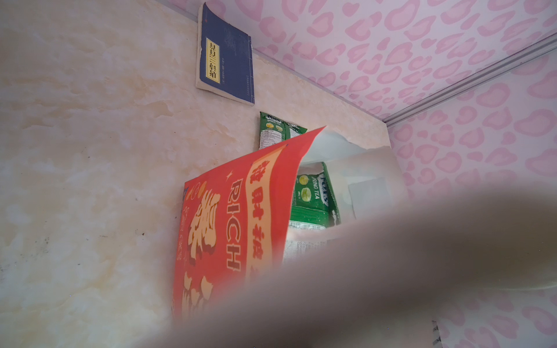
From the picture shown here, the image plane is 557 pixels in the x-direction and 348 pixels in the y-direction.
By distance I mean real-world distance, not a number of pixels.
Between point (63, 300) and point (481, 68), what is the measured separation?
3.610 feet

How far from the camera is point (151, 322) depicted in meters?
0.263

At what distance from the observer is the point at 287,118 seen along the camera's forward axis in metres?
0.509

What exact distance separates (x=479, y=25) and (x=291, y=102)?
20.10 inches

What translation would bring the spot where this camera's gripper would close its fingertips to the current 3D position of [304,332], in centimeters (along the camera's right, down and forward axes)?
(1.7, 2.2, 0.1)

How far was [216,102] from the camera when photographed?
0.402m

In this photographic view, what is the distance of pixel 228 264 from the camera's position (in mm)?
121

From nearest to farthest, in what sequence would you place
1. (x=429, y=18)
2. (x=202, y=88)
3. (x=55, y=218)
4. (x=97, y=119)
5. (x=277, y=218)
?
1. (x=277, y=218)
2. (x=55, y=218)
3. (x=97, y=119)
4. (x=202, y=88)
5. (x=429, y=18)

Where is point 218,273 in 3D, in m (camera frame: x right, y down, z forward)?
(-0.035, 0.062, 0.130)

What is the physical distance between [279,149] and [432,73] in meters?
0.796

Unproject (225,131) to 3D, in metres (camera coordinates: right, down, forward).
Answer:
(-0.095, -0.081, 0.396)

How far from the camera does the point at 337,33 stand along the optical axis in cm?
50.3

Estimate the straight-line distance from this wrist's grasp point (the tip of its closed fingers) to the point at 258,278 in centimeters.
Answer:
0.7

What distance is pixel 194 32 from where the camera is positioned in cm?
41.6

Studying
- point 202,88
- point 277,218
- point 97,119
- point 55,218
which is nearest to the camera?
point 277,218

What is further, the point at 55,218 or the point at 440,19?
the point at 440,19

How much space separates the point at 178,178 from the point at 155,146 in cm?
6.1

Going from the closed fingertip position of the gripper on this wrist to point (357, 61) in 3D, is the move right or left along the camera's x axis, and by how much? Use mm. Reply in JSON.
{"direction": "right", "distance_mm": 259}

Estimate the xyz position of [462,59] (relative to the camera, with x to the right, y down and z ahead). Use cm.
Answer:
(58.1, -32.6, 59.0)

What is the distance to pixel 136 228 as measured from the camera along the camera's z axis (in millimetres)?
280

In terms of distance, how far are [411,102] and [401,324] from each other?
0.854 metres

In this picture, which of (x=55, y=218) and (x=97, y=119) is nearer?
(x=55, y=218)

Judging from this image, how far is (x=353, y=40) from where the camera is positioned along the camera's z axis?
52.2 cm

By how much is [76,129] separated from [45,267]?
16.6 centimetres

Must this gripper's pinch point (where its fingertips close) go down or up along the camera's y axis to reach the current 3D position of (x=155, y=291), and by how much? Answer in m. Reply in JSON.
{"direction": "down", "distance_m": 0.104}

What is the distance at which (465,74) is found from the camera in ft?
2.126

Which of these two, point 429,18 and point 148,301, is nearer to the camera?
point 148,301
